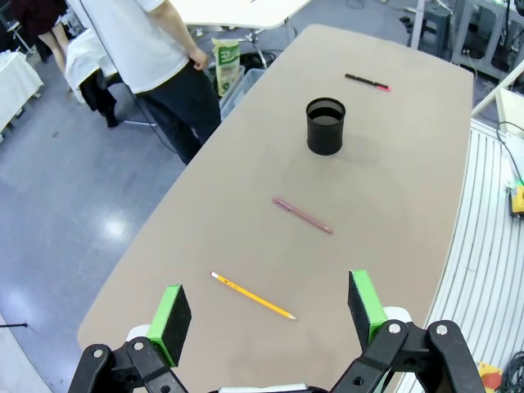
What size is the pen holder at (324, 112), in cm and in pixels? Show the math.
Real size ≈ 12.7 cm
Edge pixels: (325, 97), (325, 155)
Size in pixels = 155 − 97 = 58 px
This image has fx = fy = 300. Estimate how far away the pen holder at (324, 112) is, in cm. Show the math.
Depth = focal length × real size / size in pixels = 300 × 12.7 / 58 = 65.7 cm
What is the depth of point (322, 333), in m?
0.476
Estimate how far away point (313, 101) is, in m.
0.607
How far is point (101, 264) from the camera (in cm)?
167.4
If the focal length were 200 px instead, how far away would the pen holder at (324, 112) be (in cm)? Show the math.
Depth = focal length × real size / size in pixels = 200 × 12.7 / 58 = 43.8 cm
